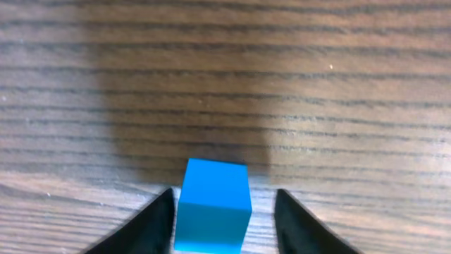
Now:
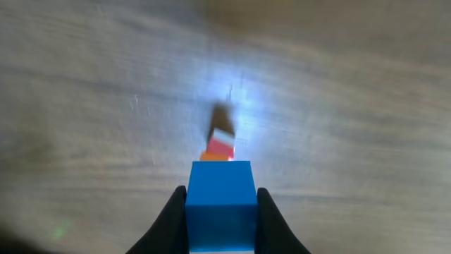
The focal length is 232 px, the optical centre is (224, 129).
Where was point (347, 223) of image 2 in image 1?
out of view
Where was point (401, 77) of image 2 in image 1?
out of view
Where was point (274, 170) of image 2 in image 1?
out of view
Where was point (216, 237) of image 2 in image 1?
on the gripper
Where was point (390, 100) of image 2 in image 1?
out of view
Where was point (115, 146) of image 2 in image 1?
out of view
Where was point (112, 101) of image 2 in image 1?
out of view
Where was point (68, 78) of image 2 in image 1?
out of view
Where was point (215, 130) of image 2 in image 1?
out of view
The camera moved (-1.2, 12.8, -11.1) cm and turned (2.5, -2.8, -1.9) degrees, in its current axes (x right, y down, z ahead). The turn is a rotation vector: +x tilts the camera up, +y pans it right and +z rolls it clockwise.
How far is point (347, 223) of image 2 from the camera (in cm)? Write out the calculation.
Match in image 1: out of view, so can't triangulate
Estimated depth ≈ 30.7 cm
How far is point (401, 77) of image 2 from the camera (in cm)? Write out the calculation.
Match in image 1: out of view, so can't triangulate
Estimated depth ≈ 23.6 cm
